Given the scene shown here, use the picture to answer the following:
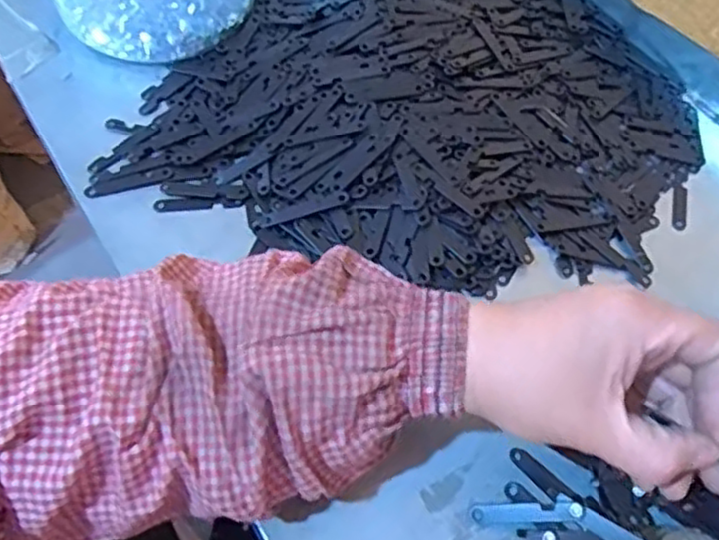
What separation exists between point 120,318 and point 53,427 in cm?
5.1

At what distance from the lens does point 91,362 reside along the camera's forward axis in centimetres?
29.9

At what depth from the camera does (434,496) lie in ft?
1.148

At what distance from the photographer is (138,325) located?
0.310 meters

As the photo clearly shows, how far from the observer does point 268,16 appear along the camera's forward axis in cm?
50.8

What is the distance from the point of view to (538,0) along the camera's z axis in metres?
0.530

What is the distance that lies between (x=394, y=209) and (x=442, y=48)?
13.8cm

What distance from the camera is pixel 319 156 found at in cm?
43.7

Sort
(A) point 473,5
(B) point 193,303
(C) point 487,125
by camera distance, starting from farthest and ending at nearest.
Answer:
(A) point 473,5
(C) point 487,125
(B) point 193,303

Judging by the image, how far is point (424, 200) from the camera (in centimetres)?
41.9

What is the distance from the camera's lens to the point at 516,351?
0.293 m

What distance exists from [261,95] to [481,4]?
18.1 centimetres

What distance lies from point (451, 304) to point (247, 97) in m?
0.229

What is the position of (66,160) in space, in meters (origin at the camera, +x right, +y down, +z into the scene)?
(-0.179, -0.067, 0.439)

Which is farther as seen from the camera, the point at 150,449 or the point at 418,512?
the point at 418,512

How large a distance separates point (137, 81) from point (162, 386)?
26.0 centimetres

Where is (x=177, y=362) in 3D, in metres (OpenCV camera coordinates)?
(-0.074, 0.038, 0.299)

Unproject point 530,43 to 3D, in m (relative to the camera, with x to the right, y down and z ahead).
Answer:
(0.122, -0.161, 0.504)

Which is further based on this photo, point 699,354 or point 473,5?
point 473,5

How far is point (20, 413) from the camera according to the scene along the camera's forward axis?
290mm

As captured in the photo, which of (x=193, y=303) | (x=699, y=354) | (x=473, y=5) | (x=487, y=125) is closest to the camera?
(x=699, y=354)

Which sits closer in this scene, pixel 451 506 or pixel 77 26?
pixel 451 506

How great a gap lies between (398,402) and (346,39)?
0.281 meters
